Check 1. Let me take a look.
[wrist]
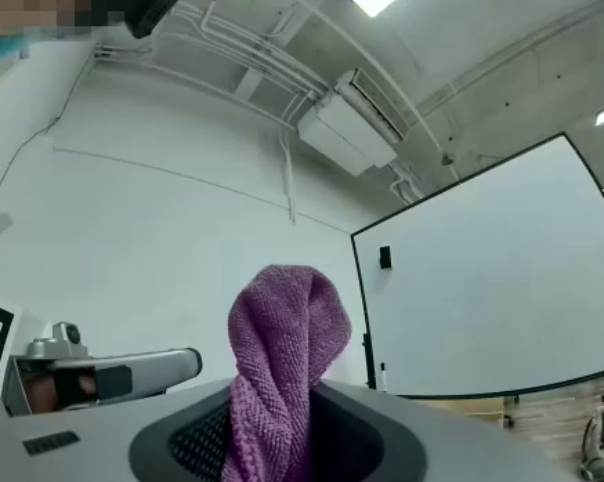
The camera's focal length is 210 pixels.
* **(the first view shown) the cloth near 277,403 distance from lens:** 0.07 m
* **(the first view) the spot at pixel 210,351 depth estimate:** 0.82 m
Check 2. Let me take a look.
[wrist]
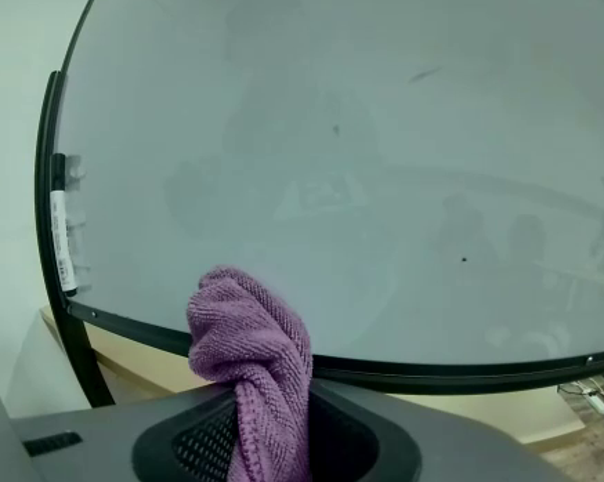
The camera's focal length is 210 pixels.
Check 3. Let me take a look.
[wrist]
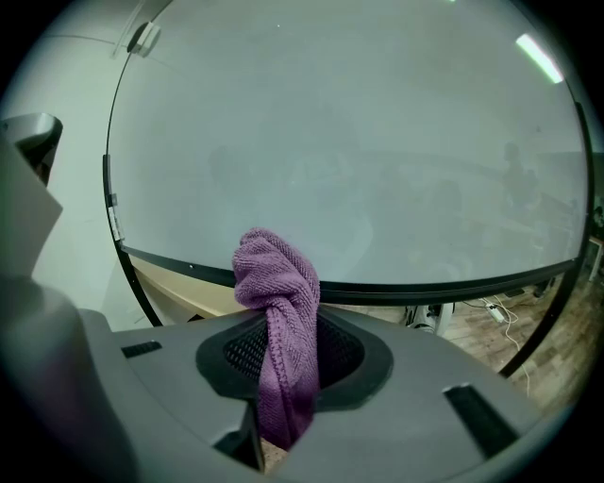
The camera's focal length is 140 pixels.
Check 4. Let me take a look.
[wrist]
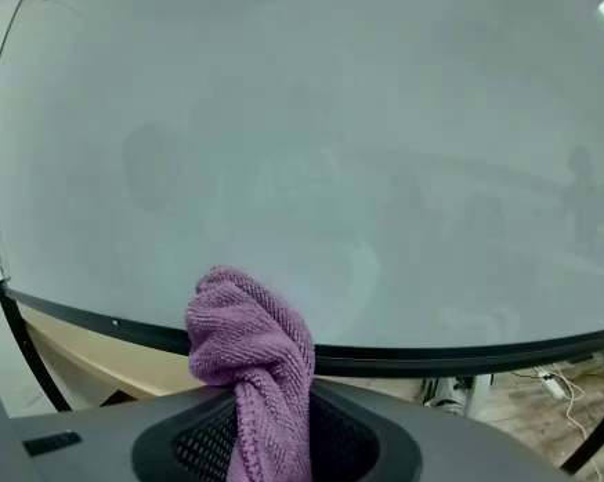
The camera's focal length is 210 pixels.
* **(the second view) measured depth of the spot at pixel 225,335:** 0.08 m
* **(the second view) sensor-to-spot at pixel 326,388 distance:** 0.08 m
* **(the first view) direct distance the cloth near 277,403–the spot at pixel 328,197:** 2.13 m
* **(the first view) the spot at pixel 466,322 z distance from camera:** 0.67 m
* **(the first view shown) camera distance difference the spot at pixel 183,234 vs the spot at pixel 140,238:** 0.16 m
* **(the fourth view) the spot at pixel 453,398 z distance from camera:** 0.60 m
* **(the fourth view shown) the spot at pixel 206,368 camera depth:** 0.08 m
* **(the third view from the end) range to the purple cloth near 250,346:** 0.08 m
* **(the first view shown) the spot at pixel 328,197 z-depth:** 2.12 m
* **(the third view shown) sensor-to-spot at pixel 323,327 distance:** 0.09 m
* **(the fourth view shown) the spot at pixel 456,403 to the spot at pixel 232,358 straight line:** 1.03 m
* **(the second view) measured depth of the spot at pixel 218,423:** 0.06 m
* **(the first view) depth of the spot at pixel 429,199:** 0.93 m
